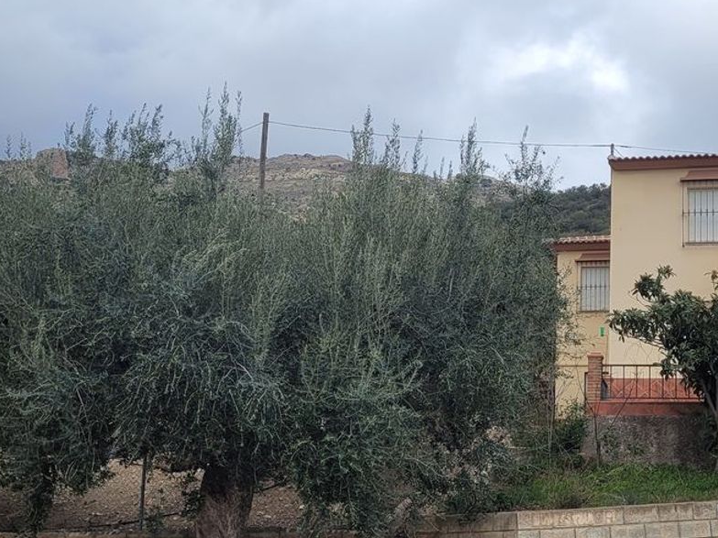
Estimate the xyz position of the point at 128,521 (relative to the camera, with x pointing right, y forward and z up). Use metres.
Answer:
(-3.32, 15.48, -3.65)

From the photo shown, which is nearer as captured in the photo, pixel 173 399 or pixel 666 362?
pixel 173 399

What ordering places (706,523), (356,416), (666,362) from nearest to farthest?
(356,416) < (706,523) < (666,362)

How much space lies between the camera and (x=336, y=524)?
12727 mm

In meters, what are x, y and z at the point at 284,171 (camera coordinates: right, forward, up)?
(-3.28, 48.18, 4.29)

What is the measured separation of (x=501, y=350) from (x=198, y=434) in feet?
12.0

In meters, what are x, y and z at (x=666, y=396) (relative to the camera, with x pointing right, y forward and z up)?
(5.61, 19.24, -2.33)

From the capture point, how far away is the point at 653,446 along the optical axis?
18396 millimetres

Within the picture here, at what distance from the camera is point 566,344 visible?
14713 mm

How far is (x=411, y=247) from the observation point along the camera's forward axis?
12.4 meters

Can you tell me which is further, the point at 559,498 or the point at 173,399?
the point at 559,498

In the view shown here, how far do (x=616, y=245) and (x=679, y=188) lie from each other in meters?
1.88

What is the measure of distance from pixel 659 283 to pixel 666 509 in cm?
574

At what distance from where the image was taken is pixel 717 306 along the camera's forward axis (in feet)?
55.9

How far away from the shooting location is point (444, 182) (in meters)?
13.6

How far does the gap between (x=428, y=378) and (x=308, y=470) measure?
6.17ft

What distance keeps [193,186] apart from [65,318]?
257cm

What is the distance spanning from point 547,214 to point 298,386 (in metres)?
4.66

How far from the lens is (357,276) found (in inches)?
469

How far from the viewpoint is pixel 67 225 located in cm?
1197

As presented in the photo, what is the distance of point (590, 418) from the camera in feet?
61.7

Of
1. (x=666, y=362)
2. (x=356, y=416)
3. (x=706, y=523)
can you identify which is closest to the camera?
(x=356, y=416)

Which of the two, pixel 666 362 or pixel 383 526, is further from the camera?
pixel 666 362
